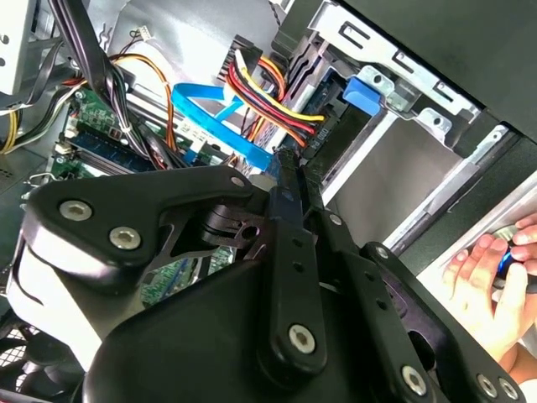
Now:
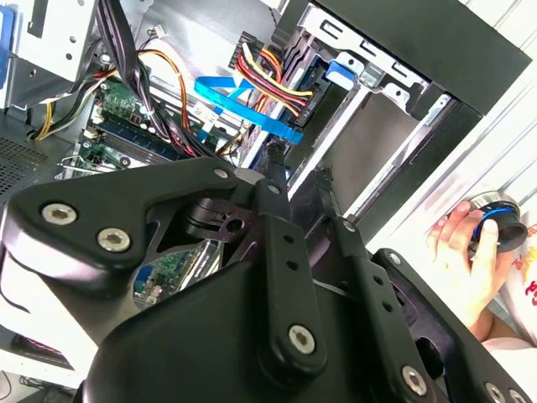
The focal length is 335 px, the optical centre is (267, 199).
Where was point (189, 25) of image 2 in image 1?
[180, 27]
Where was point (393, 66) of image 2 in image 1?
[436, 87]
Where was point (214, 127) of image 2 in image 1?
[206, 144]
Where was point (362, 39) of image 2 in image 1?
[396, 50]
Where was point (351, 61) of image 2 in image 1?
[377, 78]
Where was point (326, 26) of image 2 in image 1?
[348, 30]
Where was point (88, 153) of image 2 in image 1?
[62, 169]
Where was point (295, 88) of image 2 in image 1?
[301, 109]
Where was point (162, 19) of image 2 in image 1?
[147, 19]
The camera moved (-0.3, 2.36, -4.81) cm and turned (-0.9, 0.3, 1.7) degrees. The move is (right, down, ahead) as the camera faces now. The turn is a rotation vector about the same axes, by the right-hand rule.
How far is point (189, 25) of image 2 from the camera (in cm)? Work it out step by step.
Same point in image 1: (180, 27)
Lens distortion: small
Corrected for the turn = (180, 27) rotated by (0.9, -0.3, -1.7) degrees = (172, 23)
Shift in x = 172 − 189 = -17 px
Pixels from centre = 172 − 267 = -95 px
Depth = (focal length × move right − pixels from centre × move ahead) ÷ shift = (335 × (-0.3) − (-95) × (-4.81)) ÷ (-17) = (-100.5 − 456.95) ÷ (-17) = -557.45 ÷ (-17) = 32.8 cm
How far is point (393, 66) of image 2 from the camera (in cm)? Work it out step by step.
Same point in image 1: (436, 87)
Lens distortion: small
Corrected for the turn = (436, 87) rotated by (0.9, -0.3, -1.7) degrees = (431, 76)
Shift in x = 431 − 393 = 38 px
Pixels from centre = 431 − 267 = 164 px
Depth = (focal length × move right − pixels from centre × move ahead) ÷ shift = (335 × (-0.3) − 164 × (-4.81)) ÷ 38 = (-100.5 − (-788.84)) ÷ 38 = 688.34 ÷ 38 = 18.1 cm
